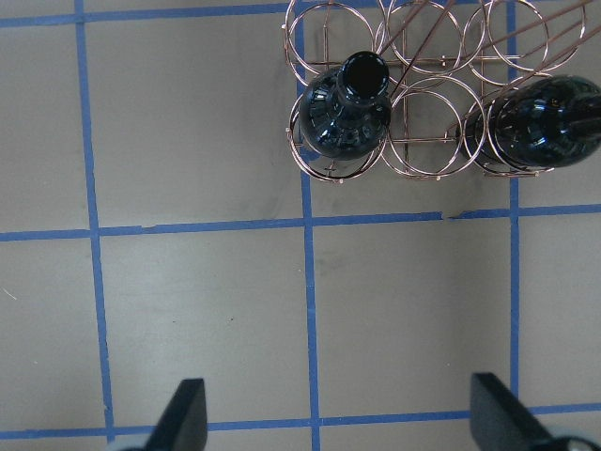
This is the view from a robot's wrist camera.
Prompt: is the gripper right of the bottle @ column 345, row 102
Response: No

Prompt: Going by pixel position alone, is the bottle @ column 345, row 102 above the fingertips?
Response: Yes

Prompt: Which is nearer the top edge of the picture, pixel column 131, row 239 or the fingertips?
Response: Pixel column 131, row 239

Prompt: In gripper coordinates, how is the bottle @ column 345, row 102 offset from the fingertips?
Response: Right 0.5in, up 4.7in, forward 3.9in

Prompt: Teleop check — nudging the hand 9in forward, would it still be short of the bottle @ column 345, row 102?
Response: No

